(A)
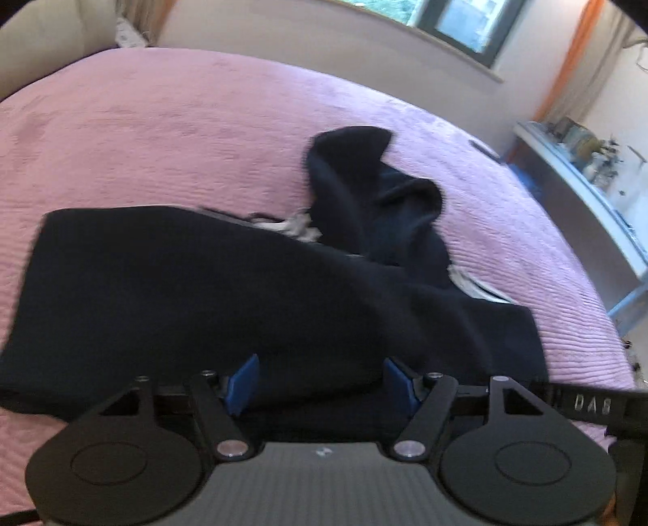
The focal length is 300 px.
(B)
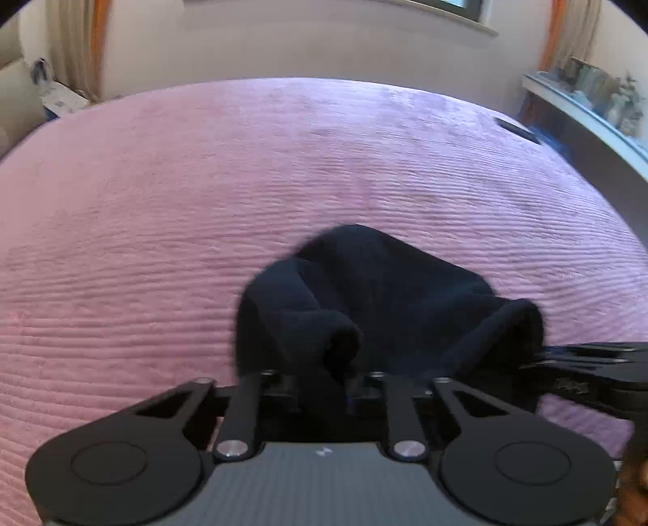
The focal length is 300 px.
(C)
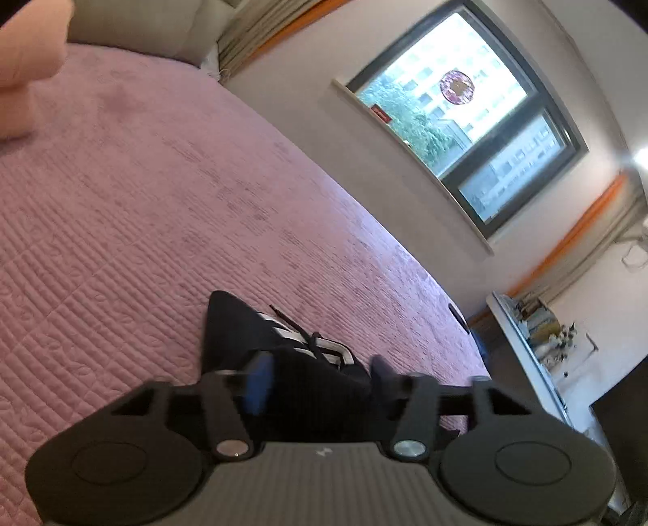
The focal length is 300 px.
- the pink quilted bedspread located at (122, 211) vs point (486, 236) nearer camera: the pink quilted bedspread located at (122, 211)
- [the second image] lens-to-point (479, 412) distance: 3.1 inches
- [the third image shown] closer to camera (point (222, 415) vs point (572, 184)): point (222, 415)
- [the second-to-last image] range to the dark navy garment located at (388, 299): 8.1 inches
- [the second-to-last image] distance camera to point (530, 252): 13.0 inches
